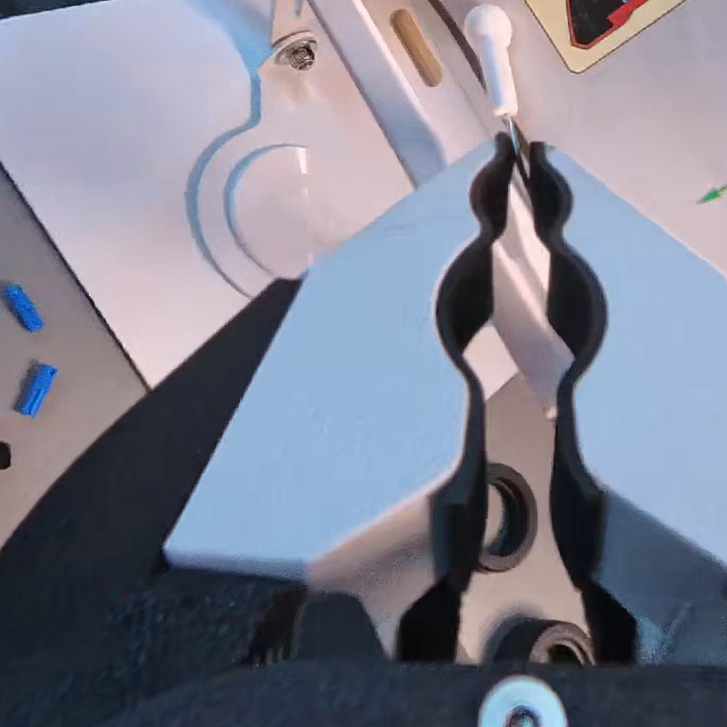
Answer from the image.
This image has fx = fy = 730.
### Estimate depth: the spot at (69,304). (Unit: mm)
280 millimetres.

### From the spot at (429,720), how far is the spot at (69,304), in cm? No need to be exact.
25 centimetres.

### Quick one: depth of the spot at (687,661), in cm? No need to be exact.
6 centimetres.

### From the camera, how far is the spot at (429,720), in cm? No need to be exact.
6 centimetres.

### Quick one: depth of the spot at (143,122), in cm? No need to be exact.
30 centimetres.

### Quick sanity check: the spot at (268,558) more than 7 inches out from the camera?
No.

